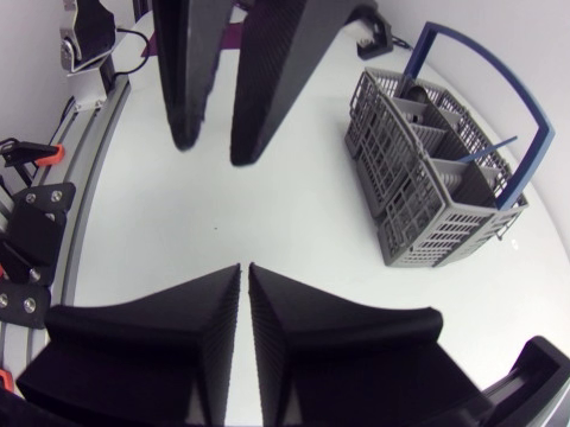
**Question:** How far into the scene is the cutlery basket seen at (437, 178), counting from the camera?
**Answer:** 7.5 in, roughly.

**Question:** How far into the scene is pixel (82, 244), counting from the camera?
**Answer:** 9.0 in, roughly.

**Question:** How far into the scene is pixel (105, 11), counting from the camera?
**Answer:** 9.2 in, roughly.

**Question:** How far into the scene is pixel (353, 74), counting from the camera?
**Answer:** 21.4 in, roughly.

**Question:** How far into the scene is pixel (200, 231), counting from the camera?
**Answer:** 10.5 in, roughly.

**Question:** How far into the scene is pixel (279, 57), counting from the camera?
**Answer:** 2.5 in, roughly.

